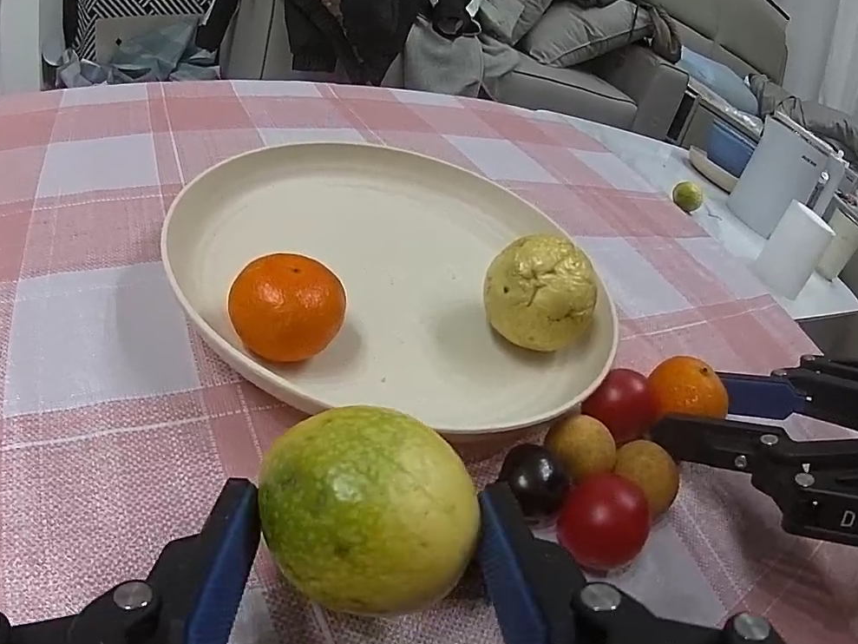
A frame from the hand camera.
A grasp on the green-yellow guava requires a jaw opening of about 4.6 cm.
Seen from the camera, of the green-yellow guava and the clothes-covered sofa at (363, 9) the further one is the clothes-covered sofa.
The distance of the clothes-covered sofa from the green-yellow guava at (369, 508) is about 103.9 cm.
